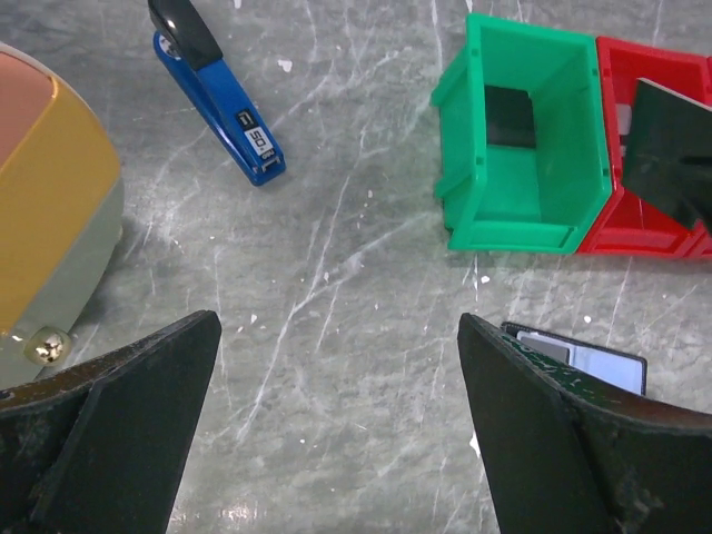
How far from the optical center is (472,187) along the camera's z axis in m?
0.32

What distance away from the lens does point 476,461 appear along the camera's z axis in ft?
1.20

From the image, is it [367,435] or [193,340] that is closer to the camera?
[193,340]

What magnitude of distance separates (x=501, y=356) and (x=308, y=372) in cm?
25.1

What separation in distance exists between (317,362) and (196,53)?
247 millimetres

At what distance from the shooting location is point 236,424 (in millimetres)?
328

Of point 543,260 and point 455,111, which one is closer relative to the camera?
point 455,111

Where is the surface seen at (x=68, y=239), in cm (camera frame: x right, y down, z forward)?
(-15.1, -1.6, 22.7)

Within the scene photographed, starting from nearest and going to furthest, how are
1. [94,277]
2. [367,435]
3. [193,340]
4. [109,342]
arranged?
1. [193,340]
2. [94,277]
3. [109,342]
4. [367,435]

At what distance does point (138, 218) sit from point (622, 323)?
17.57 inches

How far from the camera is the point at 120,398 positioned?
0.299 ft

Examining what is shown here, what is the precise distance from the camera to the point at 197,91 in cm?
34.7

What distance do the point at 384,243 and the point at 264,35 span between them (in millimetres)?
212

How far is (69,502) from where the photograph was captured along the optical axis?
7.6 cm

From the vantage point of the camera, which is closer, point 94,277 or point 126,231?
point 94,277

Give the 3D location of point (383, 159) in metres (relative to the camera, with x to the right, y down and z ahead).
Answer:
(0.025, -0.098, 0.389)

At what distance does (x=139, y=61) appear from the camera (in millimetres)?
352

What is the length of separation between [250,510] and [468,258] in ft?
0.89

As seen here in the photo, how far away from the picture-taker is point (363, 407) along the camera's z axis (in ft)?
1.15

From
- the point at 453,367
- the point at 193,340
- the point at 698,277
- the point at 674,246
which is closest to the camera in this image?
the point at 193,340

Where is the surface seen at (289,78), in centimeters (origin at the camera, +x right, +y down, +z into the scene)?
(-5.7, -16.8, 38.1)

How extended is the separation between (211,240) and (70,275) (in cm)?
11.0

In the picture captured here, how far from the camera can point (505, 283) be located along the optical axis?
1.307 ft
